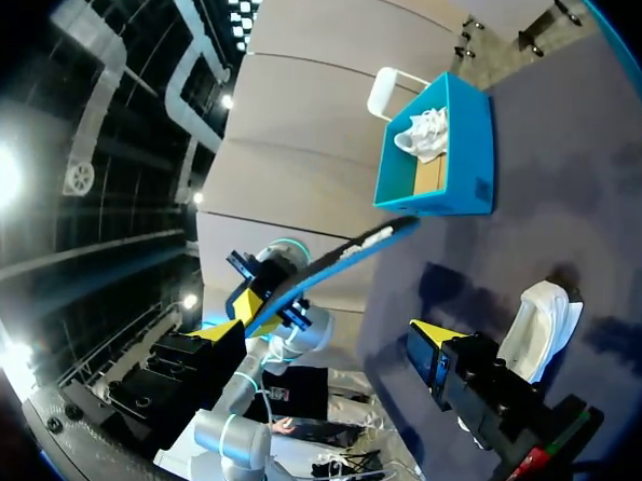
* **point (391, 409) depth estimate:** 0.55 meters
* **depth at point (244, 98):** 1.55 meters
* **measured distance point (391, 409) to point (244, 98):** 2.17 meters
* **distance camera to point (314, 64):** 1.46 meters
